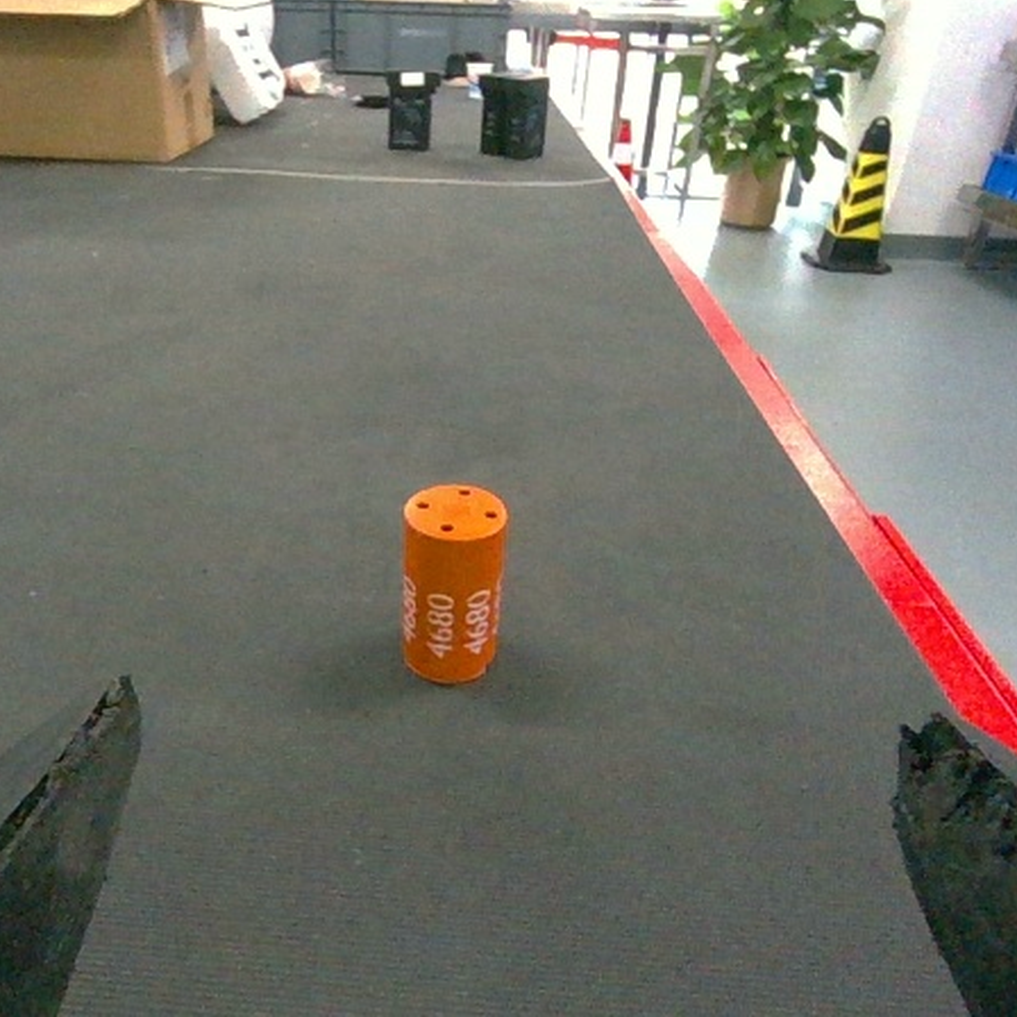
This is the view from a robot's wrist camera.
Input: Tell me how long the orange cap located at (452, 582) is, end to end.
Output: about 8.9 centimeters
Input: For a two-finger grasp, how wide is the orange cap located at (452, 582)?
Output: about 4.3 centimeters
Input: How far from the camera would you say the orange cap located at (452, 582) is?
Output: about 37.9 centimeters
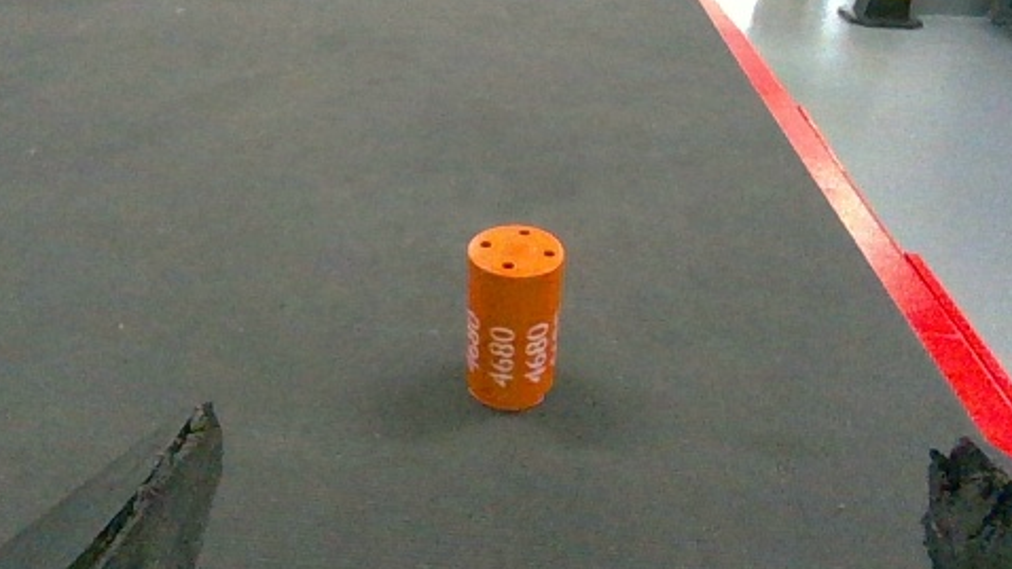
Input: How far from the camera would you say the orange cap located at (515, 316) is?
Output: about 37.9 centimeters
